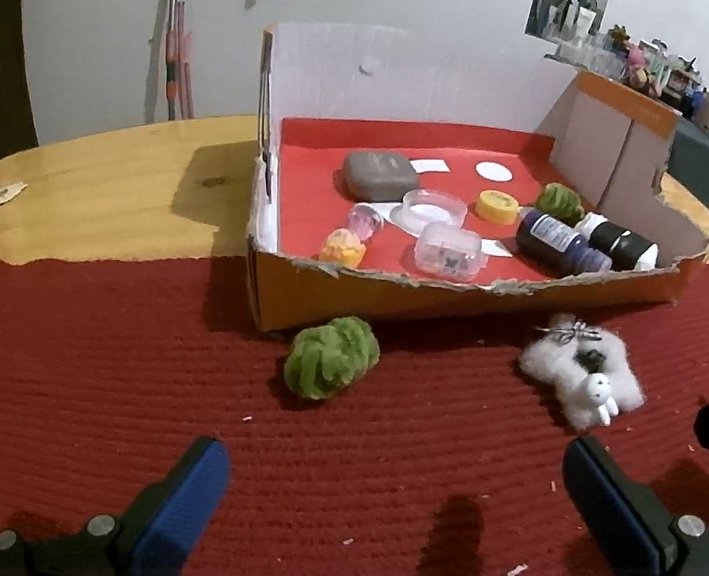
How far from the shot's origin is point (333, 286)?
0.152 m

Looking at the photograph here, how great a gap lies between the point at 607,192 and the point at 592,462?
0.963 feet

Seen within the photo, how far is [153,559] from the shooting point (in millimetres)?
61

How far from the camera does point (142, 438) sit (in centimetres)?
13.6

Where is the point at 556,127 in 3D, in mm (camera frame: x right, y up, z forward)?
(191, 161, 338)

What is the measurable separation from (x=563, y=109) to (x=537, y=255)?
204mm

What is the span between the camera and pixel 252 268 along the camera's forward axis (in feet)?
0.513

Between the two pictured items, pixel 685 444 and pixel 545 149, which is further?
pixel 545 149

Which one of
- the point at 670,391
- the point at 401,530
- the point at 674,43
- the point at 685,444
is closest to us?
the point at 401,530

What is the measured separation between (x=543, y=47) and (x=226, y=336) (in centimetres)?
148.5

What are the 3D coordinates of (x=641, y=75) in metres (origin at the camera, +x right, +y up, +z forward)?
(0.903, 0.733, 0.948)

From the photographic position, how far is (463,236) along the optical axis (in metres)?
0.212

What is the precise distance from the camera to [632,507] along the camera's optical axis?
0.061 m

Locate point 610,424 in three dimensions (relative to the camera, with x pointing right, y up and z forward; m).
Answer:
(0.116, -0.061, 0.151)

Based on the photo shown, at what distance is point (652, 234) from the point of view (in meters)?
0.245

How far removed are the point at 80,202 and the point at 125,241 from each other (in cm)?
9.4

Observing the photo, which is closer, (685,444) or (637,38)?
(685,444)

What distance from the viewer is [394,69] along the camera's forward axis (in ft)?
0.976

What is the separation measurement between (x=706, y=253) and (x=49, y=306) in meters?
0.385

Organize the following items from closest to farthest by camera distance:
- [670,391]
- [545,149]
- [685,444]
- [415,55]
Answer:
[685,444] → [670,391] → [415,55] → [545,149]

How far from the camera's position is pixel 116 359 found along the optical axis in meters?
0.163

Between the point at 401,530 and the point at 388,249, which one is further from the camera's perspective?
the point at 388,249

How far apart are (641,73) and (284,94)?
1.307 meters
